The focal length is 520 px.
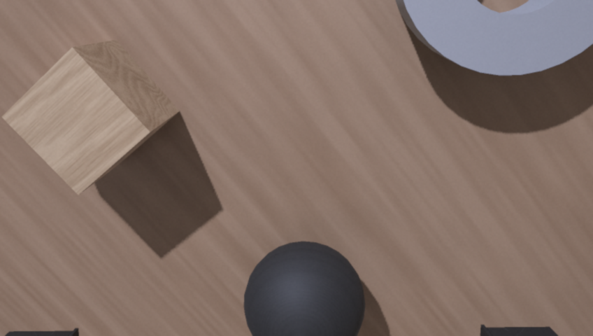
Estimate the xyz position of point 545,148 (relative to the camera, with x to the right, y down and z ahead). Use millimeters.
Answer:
(82, -7, 172)

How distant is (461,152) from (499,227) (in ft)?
0.102

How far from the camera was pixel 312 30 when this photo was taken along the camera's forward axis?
166mm

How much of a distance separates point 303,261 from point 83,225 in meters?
0.086

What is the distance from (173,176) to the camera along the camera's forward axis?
18.4 centimetres

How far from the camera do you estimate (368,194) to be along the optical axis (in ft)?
0.594

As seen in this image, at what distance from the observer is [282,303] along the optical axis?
6.08 inches

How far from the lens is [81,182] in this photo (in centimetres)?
15.3

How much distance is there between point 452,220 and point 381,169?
3.1cm

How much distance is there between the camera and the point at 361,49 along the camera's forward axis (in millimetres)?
167

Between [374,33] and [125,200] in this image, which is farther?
[125,200]

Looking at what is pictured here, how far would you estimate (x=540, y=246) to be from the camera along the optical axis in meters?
0.183

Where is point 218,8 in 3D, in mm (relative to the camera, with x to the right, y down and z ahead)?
(-25, -51, 166)

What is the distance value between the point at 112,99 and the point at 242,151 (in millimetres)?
49

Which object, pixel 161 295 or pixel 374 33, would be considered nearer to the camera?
pixel 374 33

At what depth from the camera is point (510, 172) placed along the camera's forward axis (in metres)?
0.176

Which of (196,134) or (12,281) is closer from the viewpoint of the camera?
(196,134)

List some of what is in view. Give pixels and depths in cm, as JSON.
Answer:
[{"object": "ball", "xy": [304, 293], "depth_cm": 15.4}, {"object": "block", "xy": [90, 112], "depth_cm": 14.7}]
